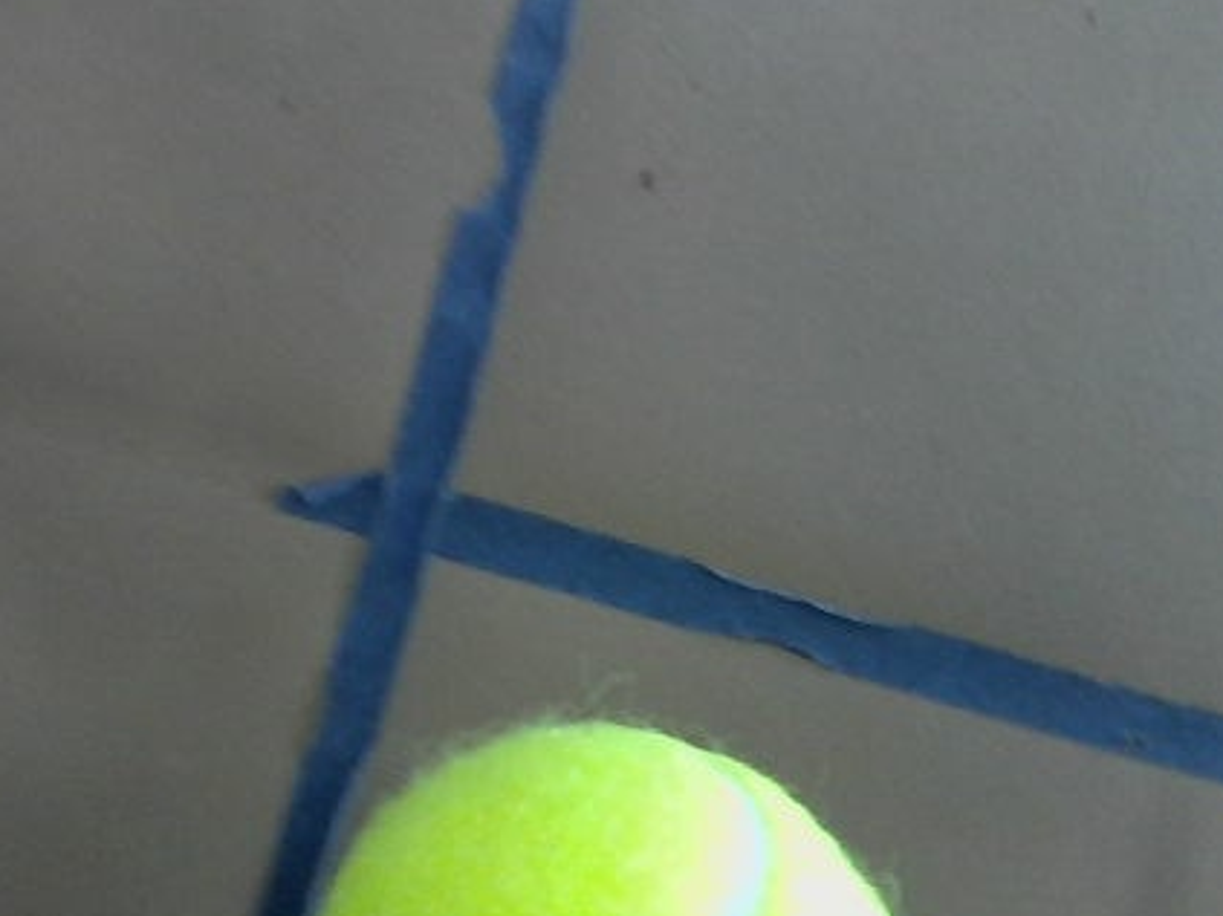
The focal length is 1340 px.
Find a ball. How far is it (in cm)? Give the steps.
Location: (565, 842)
Opposite edges: (357, 840), (831, 840)
Apparent size = 831 - 357 = 474 px
True size ≈ 5.8 cm
Depth = focal length * true size / apparent size = 1340 * 5.8 / 474 = 16.4 cm
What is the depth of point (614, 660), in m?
0.198
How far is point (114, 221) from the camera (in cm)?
19.9
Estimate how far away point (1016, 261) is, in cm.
20.5
